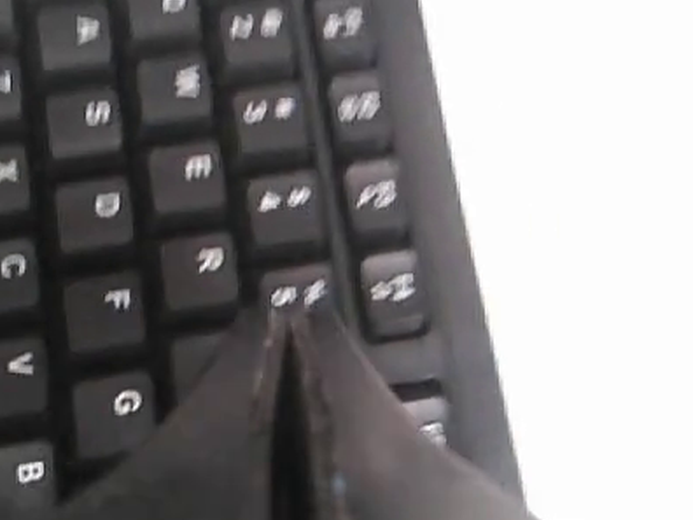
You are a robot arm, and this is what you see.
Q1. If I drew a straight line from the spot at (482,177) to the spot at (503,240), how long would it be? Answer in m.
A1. 0.015

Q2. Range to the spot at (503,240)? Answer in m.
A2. 0.203

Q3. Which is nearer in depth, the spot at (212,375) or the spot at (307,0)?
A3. spot at (212,375)

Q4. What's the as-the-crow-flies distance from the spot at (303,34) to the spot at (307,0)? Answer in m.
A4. 0.008

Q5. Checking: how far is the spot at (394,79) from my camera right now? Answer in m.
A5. 0.186

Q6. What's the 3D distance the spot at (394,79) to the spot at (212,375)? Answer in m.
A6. 0.106

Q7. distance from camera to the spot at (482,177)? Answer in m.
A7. 0.205

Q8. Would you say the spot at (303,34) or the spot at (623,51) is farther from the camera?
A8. spot at (623,51)

